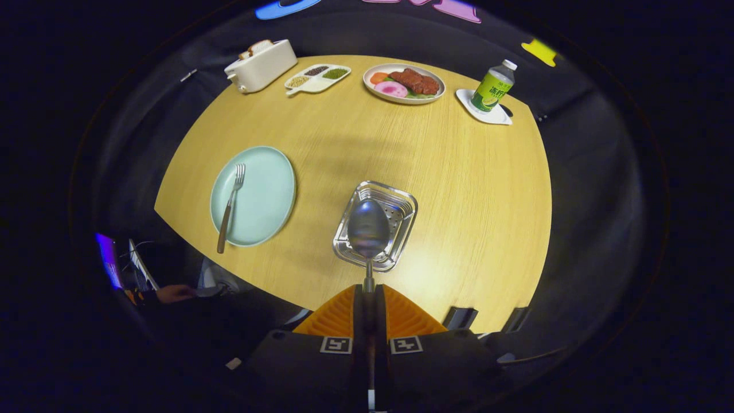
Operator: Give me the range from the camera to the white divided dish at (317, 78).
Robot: 35.5 cm
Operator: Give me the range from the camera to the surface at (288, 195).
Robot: 29.9 cm
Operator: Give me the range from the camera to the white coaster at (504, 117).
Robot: 32.0 cm
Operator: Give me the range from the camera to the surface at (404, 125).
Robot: 32.9 cm
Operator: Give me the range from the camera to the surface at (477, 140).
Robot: 31.9 cm
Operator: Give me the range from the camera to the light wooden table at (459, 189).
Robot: 30.2 cm
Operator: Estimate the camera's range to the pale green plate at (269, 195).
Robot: 30.4 cm
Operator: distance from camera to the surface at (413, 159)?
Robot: 31.5 cm
